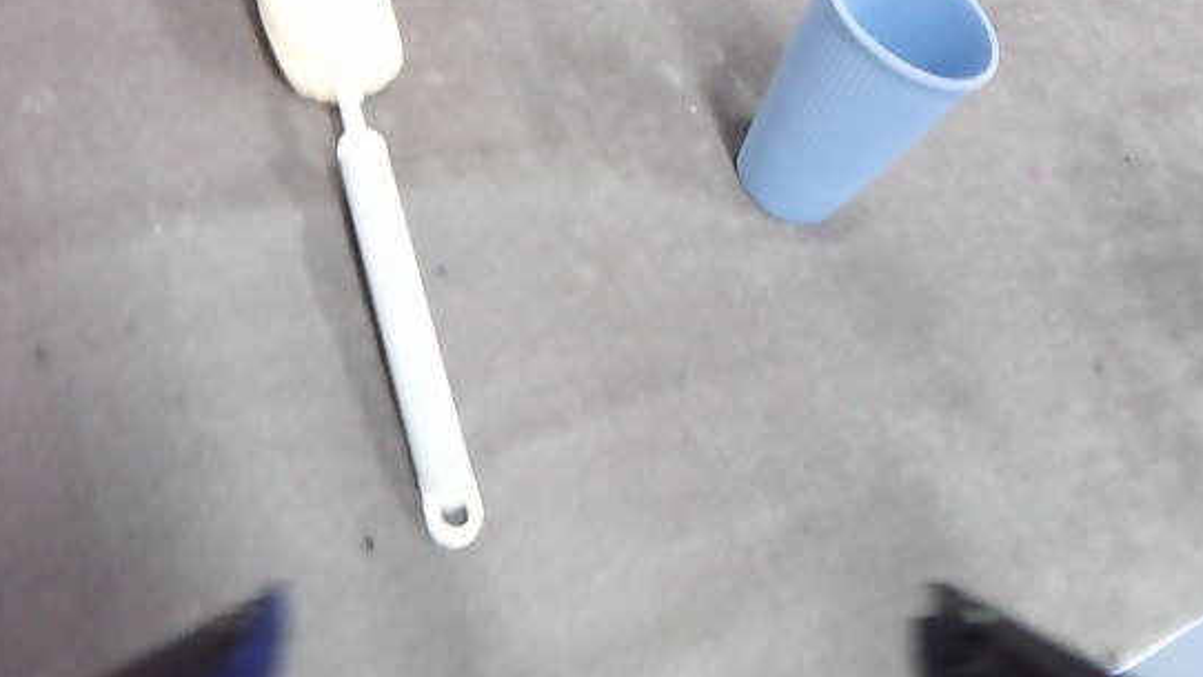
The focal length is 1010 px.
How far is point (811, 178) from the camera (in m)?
0.47
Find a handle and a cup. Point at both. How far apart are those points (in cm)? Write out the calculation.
Handle: pixel (371, 187), depth ~ 38.8 cm
Cup: pixel (848, 47), depth ~ 40.8 cm
Gap across the image ~ 19.7 cm
Depth gap = 40.8 - 38.8 = 2.0 cm
Total distance = sqrt(gap across the image**2 + depth gap**2) = sqrt(19.7**2 + 2.0**2) = 19.8 cm
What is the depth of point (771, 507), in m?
0.41
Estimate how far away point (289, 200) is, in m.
0.40
